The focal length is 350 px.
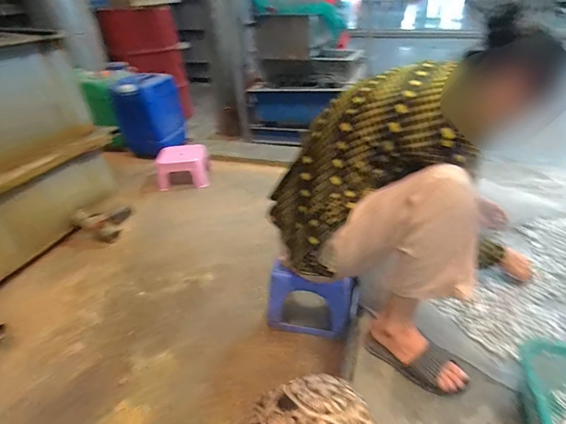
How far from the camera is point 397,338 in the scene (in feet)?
2.46

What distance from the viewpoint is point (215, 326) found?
1.06 m

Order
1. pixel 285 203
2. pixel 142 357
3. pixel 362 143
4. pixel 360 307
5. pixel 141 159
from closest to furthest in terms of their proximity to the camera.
pixel 362 143 < pixel 285 203 < pixel 360 307 < pixel 142 357 < pixel 141 159

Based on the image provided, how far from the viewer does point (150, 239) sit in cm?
149.0

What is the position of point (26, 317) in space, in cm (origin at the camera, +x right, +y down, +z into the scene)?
(-77.8, 32.3, 112.2)

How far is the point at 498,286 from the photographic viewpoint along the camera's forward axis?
35.80 inches

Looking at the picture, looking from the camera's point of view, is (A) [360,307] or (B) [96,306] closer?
(A) [360,307]

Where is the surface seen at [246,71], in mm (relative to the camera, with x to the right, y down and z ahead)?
(-212, -851, 2119)

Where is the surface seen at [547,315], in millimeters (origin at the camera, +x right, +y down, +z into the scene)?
(675, 263, 830)

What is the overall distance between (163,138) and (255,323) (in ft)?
4.28

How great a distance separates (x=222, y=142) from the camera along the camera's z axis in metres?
2.24

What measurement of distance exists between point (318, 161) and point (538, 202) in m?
1.08

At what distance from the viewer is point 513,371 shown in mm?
735

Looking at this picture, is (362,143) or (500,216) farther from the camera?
(500,216)

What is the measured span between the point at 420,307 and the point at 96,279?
1097 mm

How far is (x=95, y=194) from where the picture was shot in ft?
5.14

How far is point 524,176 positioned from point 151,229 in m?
1.61

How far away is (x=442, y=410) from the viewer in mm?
670

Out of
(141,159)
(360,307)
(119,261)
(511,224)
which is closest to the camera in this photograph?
(360,307)

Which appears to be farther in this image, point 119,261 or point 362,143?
point 119,261

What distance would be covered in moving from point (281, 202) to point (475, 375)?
57.6cm

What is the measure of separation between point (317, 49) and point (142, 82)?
3.368 ft

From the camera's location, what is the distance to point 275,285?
96.8 cm
